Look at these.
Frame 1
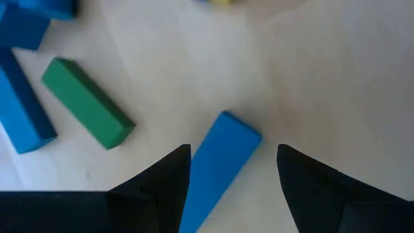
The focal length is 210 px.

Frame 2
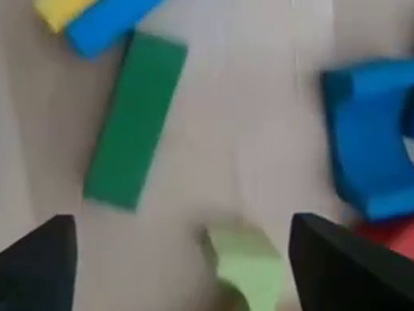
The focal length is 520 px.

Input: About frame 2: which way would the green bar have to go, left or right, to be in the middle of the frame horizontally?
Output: right
